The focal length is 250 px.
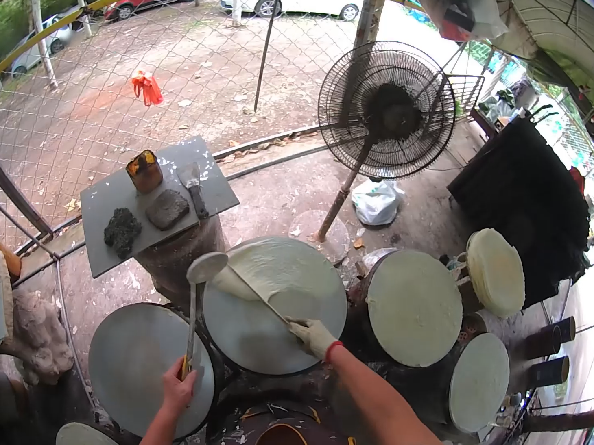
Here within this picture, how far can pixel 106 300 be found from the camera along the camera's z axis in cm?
119.8

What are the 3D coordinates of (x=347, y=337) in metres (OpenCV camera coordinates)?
(0.182, 0.404, 0.804)

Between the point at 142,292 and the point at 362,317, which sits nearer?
the point at 362,317

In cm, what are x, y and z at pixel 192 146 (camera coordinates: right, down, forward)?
(-35.1, -26.0, 76.3)

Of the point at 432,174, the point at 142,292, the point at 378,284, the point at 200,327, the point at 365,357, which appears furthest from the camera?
the point at 432,174

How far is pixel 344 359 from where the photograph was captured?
1.481 feet

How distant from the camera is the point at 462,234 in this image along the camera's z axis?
2.21 meters

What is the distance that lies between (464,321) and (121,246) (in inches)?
67.93

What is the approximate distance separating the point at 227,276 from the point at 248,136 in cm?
191.2

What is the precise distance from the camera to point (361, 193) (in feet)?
6.16

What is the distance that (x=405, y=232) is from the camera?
1.91 metres

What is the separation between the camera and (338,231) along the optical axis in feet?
5.60

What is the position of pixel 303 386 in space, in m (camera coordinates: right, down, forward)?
(0.043, 0.918, 1.182)

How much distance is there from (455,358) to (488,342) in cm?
14.1

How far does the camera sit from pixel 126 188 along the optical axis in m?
0.62

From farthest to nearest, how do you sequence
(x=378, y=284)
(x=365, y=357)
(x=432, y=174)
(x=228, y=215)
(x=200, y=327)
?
(x=432, y=174)
(x=228, y=215)
(x=365, y=357)
(x=378, y=284)
(x=200, y=327)

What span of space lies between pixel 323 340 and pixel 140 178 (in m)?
0.62

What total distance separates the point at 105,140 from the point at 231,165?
169.0 centimetres

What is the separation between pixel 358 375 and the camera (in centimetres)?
39.7

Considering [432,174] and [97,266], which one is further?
[432,174]

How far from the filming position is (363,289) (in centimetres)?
73.9

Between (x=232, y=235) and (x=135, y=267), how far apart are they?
70.5cm
